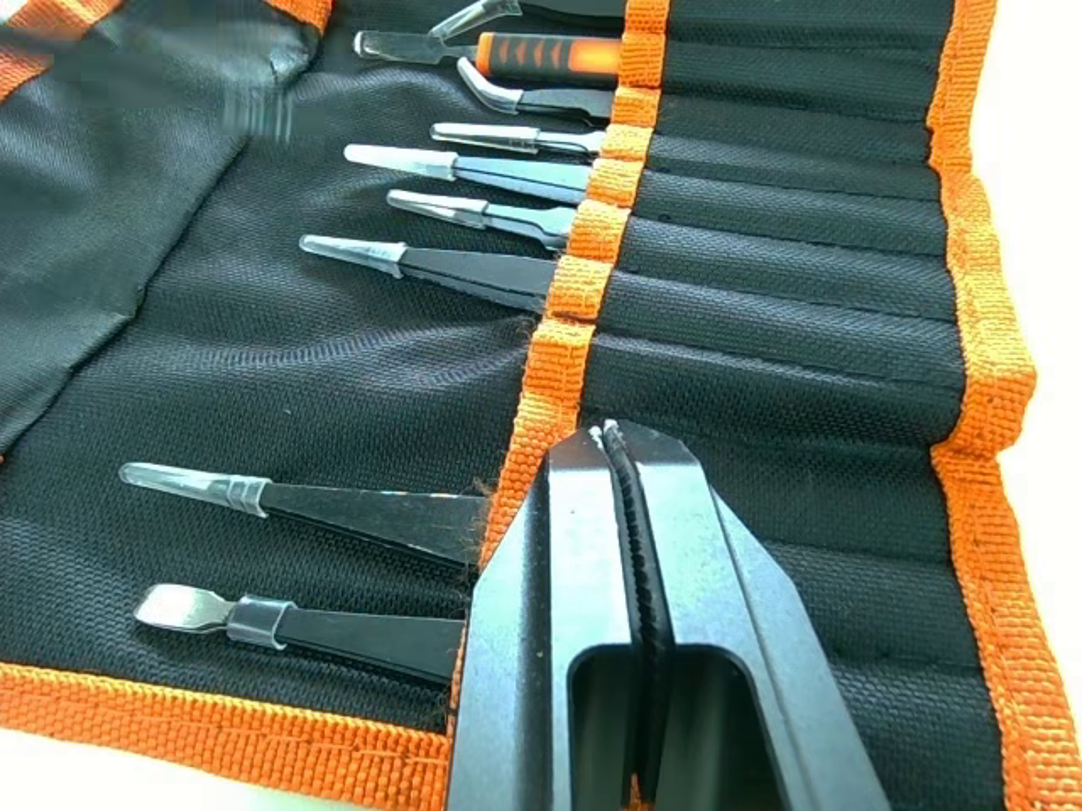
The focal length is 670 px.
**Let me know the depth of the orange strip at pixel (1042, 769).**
~0.078 m.

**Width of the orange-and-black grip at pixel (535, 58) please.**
~0.011 m.

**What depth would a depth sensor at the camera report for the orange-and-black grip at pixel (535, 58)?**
~0.150 m.

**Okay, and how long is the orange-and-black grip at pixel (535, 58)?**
~0.033 m.

